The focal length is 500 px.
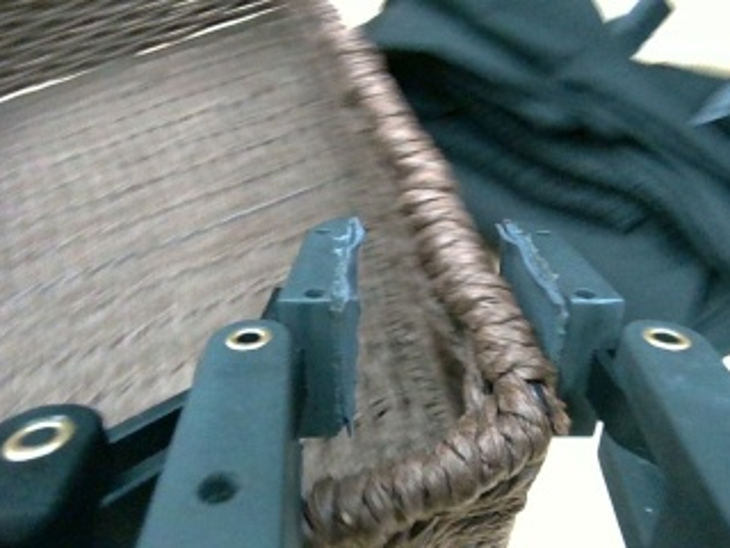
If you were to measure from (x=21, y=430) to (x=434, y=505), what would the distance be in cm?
6.3

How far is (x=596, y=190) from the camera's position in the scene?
23.4cm

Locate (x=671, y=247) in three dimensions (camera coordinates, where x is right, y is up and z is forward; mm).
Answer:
(141, 12, 217)

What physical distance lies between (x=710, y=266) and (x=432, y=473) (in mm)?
191

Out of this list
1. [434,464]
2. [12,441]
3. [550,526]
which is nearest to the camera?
[12,441]

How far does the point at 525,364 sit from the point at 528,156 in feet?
0.613

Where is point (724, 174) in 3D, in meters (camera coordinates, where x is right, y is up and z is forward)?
(0.166, 0.046, 0.216)

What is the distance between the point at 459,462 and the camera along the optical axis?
0.285ft

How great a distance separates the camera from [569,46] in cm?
24.8

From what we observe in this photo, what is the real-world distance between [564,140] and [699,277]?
92mm

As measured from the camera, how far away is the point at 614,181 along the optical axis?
22.9 cm

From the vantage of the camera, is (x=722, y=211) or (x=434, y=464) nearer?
(x=434, y=464)

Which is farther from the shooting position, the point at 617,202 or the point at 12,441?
the point at 617,202

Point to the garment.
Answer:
[644,172]

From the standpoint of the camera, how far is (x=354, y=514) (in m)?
0.086

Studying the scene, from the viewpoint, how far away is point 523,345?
0.094 meters

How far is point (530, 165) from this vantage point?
0.251 meters

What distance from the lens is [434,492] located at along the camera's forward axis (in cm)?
8.6
